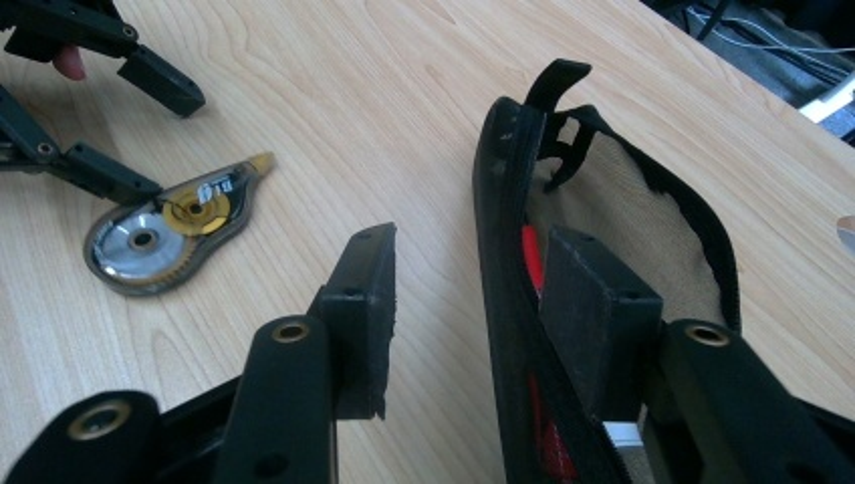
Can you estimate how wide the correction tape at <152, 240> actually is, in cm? I'd estimate 4.2 cm.
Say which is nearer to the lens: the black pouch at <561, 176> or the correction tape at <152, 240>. The closer one is the correction tape.
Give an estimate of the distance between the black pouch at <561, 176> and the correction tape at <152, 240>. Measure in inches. They're about 8.7 in apart.
